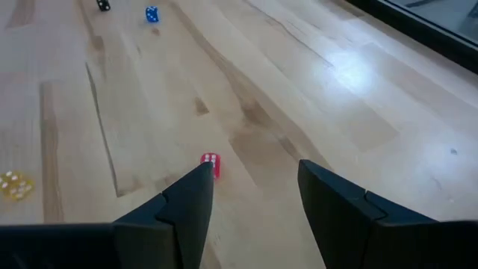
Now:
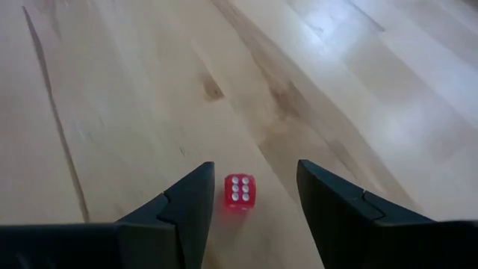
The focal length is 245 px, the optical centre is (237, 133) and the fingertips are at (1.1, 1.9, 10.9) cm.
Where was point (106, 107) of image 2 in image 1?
[132, 120]
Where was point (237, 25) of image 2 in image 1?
[223, 68]
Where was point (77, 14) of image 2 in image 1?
[118, 66]
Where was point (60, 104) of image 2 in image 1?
[104, 120]
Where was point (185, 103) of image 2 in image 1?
[182, 116]
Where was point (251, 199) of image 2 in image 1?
[216, 169]
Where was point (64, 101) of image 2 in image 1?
[107, 118]
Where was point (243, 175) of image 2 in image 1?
[213, 153]
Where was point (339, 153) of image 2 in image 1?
[287, 147]
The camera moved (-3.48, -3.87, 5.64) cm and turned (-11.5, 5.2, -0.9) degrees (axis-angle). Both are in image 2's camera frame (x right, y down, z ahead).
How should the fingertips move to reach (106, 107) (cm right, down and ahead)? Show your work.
In image 1: (132, 120)
Lens distortion: small
Corrected for the turn = (132, 120) rotated by (11.5, -5.2, 0.9) degrees = (101, 66)
Disparity in y = 66 - 107 = -41 px
Pixels from centre = 66 - 133 = -67 px
Depth = (focal length * move down - pixels from centre * move ahead) / disparity = (245 * (-3.87) - (-67) * 5.64) / (-41) = (-948.15 - (-377.88)) / (-41) = -570.27 / (-41) = 13.9 cm
Right of the camera = (x - centre x) * depth / focal length = (106 - 237) * 13.9 / 245 = -7.4 cm
Down from the camera = (y - centre y) * depth / focal length = (107 - 133) * 13.9 / 245 = -1.5 cm
Offset = (right, down, depth) - fingertips = (-7.4, -1.5, 13.9) - (1.1, 1.9, 10.9) = (-8.5, -3.4, 3.0) cm
Between the fingers? no
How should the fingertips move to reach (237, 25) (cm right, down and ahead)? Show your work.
In image 1: (223, 68)
Lens distortion: small
Corrected for the turn = (223, 68) rotated by (11.5, -5.2, 0.9) degrees = (200, 10)
Disparity in x = 200 - 237 = -37 px
Pixels from centre = 200 - 237 = -37 px
Depth = (focal length * move right - pixels from centre * move ahead) / disparity = (245 * (-3.48) - (-37) * 5.64) / (-37) = (-852.6 - (-208.68)) / (-37) = -643.92 / (-37) = 17.4 cm
Right of the camera = (x - centre x) * depth / focal length = (237 - 237) * 17.4 / 245 = 0.0 cm
Down from the camera = (y - centre y) * depth / focal length = (25 - 133) * 17.4 / 245 = -7.7 cm
Offset = (right, down, depth) - fingertips = (0.0, -7.7, 17.4) - (1.1, 1.9, 10.9) = (-1.1, -9.6, 6.5) cm
Between the fingers? no
